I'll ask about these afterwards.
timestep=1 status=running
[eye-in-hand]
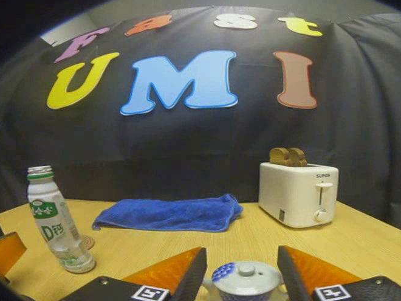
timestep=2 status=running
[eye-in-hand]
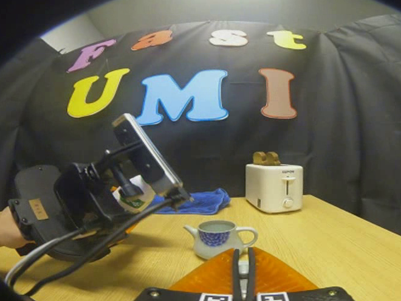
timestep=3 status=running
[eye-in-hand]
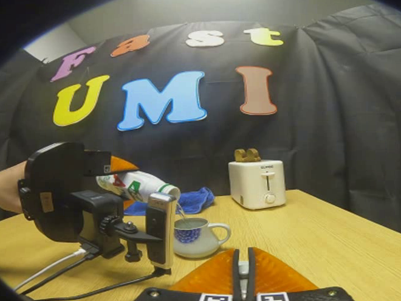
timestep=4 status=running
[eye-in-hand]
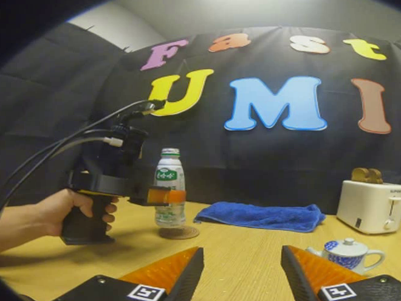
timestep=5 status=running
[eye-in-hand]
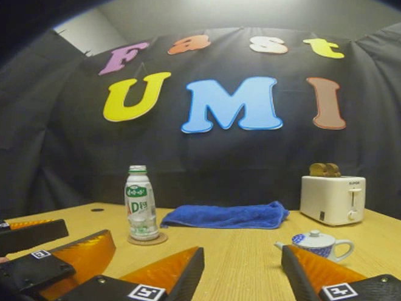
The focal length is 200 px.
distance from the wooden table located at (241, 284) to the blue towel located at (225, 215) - 31 centimeters
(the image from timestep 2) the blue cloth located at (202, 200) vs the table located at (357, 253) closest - the table
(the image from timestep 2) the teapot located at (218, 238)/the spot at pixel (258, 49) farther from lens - the spot at pixel (258, 49)
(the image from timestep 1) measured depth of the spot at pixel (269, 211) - 46 centimeters
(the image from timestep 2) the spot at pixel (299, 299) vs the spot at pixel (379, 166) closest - the spot at pixel (299, 299)
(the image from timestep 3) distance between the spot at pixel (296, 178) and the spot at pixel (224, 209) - 38 centimeters
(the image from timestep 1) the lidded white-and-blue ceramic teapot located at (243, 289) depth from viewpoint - 11 centimeters
